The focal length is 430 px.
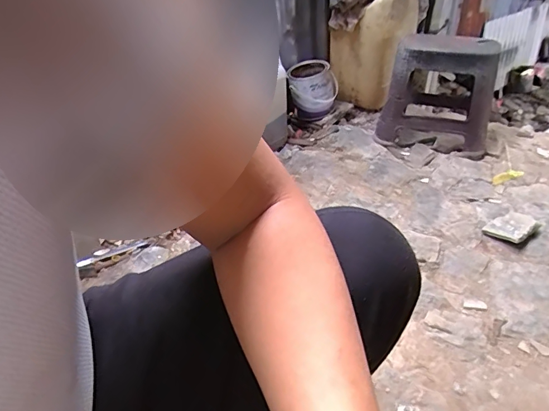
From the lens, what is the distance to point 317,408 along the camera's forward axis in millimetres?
256

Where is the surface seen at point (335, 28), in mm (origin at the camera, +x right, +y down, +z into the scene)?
(183, -538, 1293)

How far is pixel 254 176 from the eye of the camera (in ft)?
1.025

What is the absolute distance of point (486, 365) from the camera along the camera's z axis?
2.561ft

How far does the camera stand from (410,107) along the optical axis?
139.5 centimetres

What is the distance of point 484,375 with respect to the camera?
76.7cm

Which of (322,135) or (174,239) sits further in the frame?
(322,135)

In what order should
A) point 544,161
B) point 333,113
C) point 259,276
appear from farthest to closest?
1. point 333,113
2. point 544,161
3. point 259,276

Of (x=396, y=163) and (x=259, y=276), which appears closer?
(x=259, y=276)

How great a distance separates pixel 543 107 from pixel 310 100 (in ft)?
5.051

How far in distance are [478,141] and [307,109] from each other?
51.3cm

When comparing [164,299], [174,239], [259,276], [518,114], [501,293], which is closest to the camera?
[259,276]

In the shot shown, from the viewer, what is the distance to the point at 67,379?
30.3 centimetres

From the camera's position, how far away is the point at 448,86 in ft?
7.163

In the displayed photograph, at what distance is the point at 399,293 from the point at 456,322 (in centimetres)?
56.0

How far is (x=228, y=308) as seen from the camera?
0.328m

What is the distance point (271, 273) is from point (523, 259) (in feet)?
2.791

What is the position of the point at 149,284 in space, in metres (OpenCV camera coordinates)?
(-0.120, 0.076, 0.408)

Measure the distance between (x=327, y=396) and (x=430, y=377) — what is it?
60.3 cm

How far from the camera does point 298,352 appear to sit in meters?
0.272

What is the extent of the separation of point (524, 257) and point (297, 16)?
2.916 feet

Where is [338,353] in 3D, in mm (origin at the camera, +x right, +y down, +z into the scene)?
(41, 96, 275)
